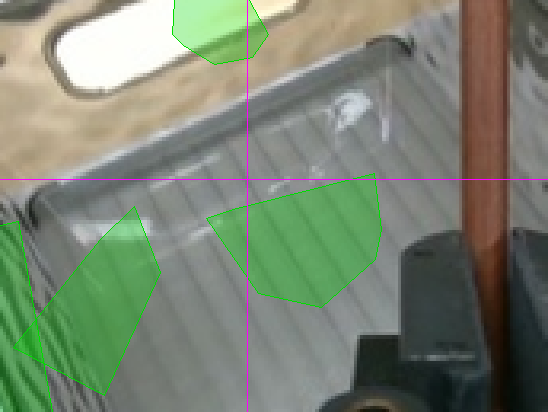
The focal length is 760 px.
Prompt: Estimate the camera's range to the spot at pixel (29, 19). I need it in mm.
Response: 228

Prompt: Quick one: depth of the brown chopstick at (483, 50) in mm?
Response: 88

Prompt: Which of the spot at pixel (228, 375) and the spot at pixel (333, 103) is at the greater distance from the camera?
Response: spot at pixel (333, 103)

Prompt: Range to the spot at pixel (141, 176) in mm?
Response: 275

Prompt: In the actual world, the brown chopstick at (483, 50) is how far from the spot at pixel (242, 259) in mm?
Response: 172

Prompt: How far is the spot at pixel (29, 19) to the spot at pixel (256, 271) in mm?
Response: 96

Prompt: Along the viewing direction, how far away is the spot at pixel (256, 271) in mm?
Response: 249

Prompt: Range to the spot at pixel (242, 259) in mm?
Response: 252

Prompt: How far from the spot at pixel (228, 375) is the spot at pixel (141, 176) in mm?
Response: 80

